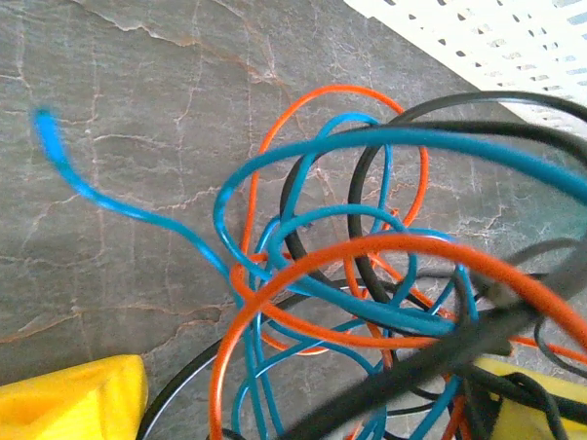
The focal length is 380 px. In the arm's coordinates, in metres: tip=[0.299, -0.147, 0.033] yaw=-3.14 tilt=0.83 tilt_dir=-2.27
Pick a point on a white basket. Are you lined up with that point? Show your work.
White basket: pixel (537, 46)
Going straight down, the gripper lands at: (256, 365)
Gap right in the picture ≈ 0.091 m
Gap up in the picture ≈ 0.108 m
Picture right, in the arm's axes = (cos(yaw), sin(yaw)) = (cos(-3.14), sin(-3.14)) = (-1.000, -0.002)
Picture up, in the arm's axes = (-sin(yaw), cos(yaw)) = (0.002, -1.000)
Move = gap right × picture right + gap up × picture up = 0.091 × (-1.000, -0.002) + 0.108 × (0.002, -1.000) = (-0.091, -0.108) m
New position = tip + move = (0.299, -0.147) + (-0.091, -0.108) = (0.208, -0.255) m
Distance to move = √((-0.091)² + (-0.108)²) = 0.141 m
Lined up (within 0.02 m)? 0.141 ≥ 0.02, so no
